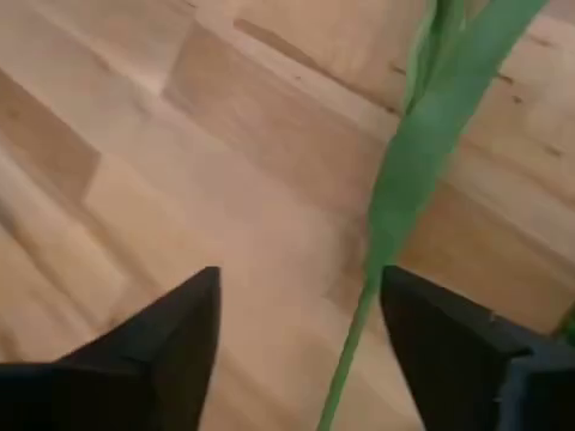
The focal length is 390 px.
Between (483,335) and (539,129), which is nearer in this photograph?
(483,335)

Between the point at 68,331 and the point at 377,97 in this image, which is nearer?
the point at 377,97

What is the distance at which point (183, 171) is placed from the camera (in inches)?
7.17

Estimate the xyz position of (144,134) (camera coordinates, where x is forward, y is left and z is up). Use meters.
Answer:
(0.191, 0.072, 0.041)

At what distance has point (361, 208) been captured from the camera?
0.149m

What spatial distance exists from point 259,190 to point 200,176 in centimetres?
3.1

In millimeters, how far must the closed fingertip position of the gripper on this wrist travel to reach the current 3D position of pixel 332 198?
52

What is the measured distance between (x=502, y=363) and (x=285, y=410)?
125 millimetres

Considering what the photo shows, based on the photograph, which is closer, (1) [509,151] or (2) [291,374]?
(1) [509,151]

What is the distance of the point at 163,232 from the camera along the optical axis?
0.188m

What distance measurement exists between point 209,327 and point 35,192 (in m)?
0.199

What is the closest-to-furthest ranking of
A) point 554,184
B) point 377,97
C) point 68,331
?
point 554,184
point 377,97
point 68,331

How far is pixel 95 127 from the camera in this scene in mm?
205

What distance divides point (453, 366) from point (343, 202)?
0.086 m

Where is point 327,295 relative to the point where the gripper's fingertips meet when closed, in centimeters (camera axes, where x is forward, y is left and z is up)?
(4.6, -1.1, -1.3)

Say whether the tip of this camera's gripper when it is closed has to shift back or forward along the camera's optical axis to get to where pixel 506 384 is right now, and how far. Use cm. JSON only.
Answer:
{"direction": "back", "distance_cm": 5.0}

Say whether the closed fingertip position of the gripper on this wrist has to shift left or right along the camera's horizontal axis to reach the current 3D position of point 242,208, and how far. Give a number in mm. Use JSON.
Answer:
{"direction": "left", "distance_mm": 25}

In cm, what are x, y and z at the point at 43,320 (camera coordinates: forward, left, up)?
(22.9, 14.9, -6.4)

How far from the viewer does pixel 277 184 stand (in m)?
0.163

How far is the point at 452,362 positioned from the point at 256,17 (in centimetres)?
15.0

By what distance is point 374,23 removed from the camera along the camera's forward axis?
0.475ft

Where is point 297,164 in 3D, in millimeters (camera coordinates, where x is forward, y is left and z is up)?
(159, -4, 21)

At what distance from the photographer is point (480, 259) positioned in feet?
0.437

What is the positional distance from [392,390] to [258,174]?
100 mm

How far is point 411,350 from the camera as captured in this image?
89 mm

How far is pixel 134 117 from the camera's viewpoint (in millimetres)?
193

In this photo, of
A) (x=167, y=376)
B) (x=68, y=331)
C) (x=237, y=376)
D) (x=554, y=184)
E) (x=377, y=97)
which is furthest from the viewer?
(x=68, y=331)
